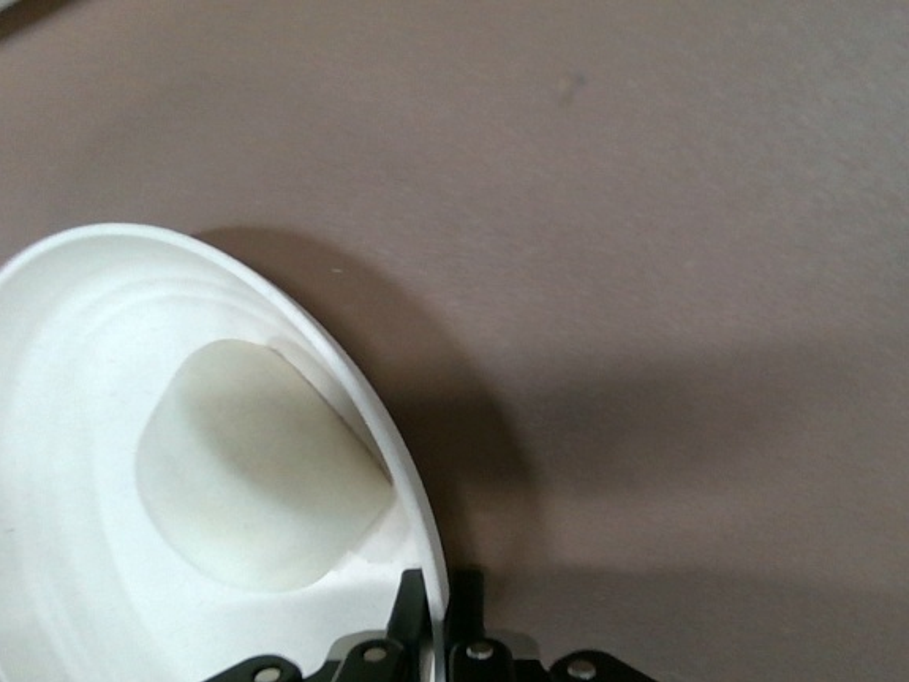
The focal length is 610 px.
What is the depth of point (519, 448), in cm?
15.0
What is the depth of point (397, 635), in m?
0.128
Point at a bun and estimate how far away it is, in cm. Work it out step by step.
Position in the image: (258, 477)
Edges: (167, 390), (339, 563)
Apparent span = √((339 - 167)² + (563 - 390)²) = 244 px
True span ≈ 7.0 cm
Depth = focal length · true span / apparent span = 610 · 7.0 / 244 = 17.5 cm
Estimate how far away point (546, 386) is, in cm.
14.5
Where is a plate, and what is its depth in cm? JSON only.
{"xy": [68, 477], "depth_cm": 21.7}
